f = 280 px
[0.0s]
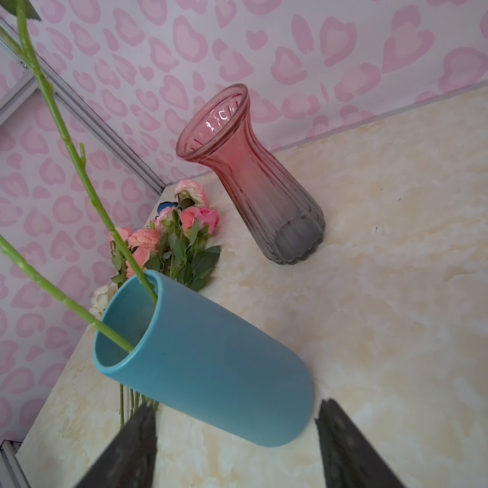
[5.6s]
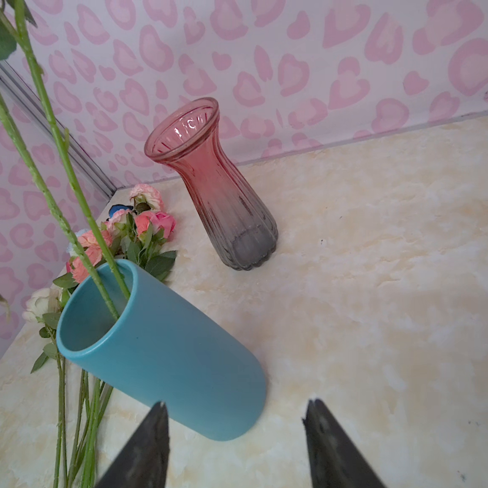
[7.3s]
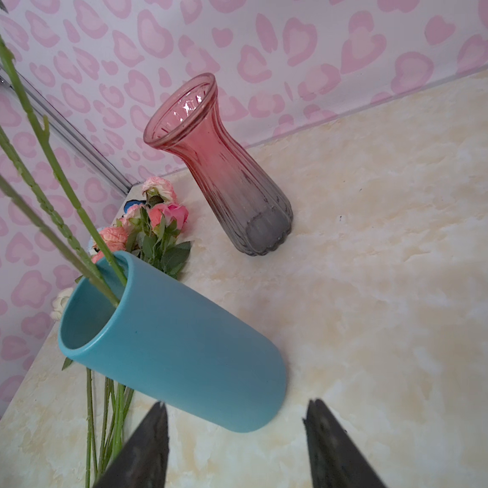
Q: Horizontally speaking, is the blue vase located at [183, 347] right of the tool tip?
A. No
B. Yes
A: A
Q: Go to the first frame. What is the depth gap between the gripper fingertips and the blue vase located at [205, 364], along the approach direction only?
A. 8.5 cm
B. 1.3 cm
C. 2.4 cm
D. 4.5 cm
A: A
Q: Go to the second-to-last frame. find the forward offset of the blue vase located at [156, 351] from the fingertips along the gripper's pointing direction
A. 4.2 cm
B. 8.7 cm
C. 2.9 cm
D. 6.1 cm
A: B
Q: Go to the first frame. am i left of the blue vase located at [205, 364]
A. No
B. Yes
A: A
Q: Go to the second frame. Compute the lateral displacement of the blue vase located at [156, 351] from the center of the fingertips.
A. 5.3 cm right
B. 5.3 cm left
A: B
